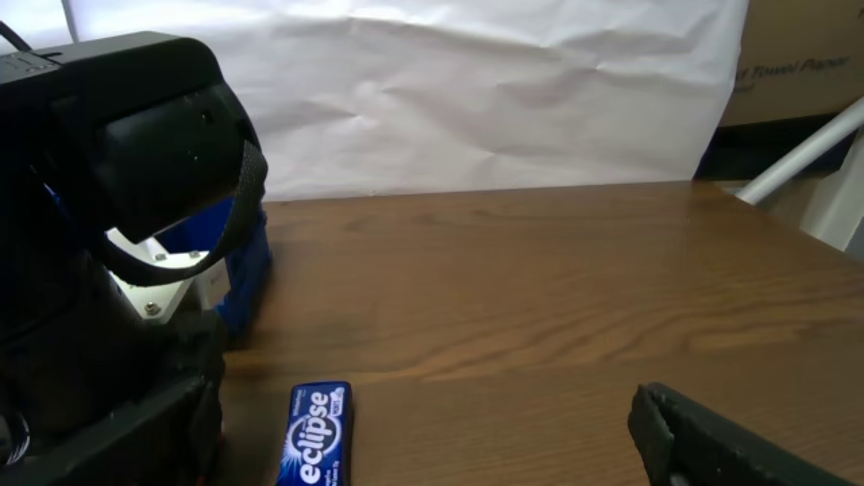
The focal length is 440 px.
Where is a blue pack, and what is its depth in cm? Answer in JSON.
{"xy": [316, 451], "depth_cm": 25.2}
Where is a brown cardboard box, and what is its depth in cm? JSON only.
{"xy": [799, 80], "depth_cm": 69.4}
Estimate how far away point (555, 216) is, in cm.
57.2
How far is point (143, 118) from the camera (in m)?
0.134
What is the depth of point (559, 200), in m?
0.620
